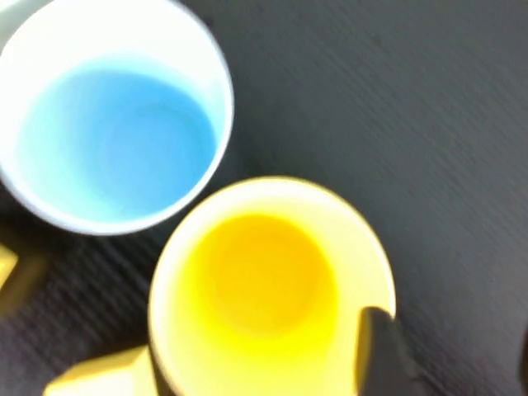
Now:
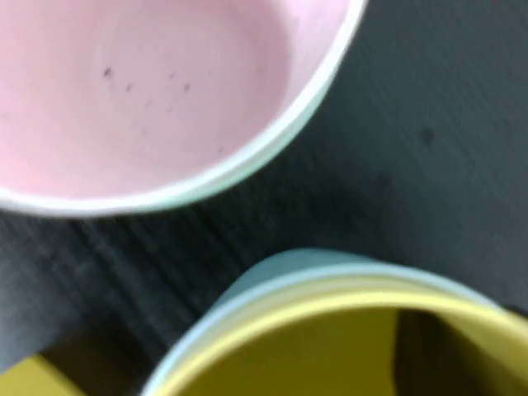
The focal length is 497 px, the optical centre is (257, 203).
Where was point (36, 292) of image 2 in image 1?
out of view
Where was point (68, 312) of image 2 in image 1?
out of view
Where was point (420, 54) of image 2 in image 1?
out of view
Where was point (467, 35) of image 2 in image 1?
out of view
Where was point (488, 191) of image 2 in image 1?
[261, 54]
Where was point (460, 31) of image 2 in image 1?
out of view
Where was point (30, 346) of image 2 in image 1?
out of view
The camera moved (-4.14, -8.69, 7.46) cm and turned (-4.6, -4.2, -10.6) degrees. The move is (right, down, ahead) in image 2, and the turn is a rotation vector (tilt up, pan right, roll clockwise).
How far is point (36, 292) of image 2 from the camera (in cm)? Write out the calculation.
Match in image 1: out of view, so can't triangulate
Depth ≈ 17.3 cm
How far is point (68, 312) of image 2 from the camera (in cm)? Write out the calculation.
Match in image 1: out of view, so can't triangulate
Depth ≈ 17.3 cm
